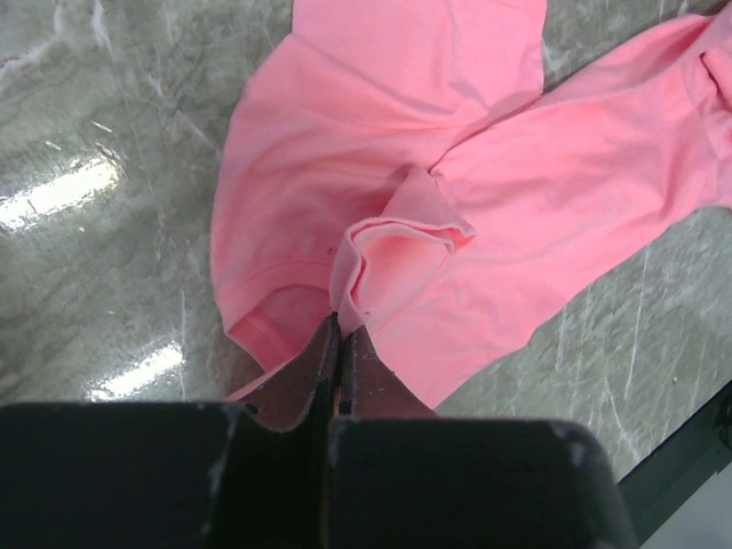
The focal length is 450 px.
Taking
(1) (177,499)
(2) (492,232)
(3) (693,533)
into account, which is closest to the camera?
(1) (177,499)

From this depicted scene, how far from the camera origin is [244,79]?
23.7 cm

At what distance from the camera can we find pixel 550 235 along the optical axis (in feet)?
1.102

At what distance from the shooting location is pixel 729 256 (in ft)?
1.579

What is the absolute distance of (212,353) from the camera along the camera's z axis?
264 millimetres

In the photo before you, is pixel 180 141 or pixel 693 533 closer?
pixel 180 141

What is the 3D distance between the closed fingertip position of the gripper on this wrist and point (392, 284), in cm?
5.1

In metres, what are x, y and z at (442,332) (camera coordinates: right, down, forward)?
(0.055, 0.039, 0.320)

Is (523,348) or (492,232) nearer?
(492,232)

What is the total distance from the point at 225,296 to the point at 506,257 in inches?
7.77

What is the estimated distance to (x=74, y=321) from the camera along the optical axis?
0.752 ft

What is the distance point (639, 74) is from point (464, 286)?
0.225m

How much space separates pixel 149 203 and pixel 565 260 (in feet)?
0.981

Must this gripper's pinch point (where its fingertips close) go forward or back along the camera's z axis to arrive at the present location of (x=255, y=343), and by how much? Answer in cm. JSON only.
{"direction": "forward", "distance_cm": 11.7}

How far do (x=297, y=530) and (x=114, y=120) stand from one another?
220 mm

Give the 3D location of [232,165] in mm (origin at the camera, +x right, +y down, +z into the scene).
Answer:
(-71, -61, 242)

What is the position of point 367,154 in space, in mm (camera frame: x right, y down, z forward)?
(2, -75, 274)

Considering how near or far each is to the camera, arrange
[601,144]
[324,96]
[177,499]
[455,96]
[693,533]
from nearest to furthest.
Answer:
[177,499], [324,96], [455,96], [601,144], [693,533]

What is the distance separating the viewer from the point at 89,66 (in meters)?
0.207

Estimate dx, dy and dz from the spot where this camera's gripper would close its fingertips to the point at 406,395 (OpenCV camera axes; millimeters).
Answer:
(14, 5, -64)

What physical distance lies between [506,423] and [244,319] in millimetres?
245

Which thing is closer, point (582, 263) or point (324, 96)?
point (324, 96)

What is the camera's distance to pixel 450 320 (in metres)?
0.320

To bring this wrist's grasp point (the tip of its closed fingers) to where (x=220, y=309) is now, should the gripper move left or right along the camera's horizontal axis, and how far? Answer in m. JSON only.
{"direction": "left", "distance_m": 0.076}

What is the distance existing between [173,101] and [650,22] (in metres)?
0.365

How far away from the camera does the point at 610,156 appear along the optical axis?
1.162 ft

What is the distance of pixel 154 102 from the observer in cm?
22.2
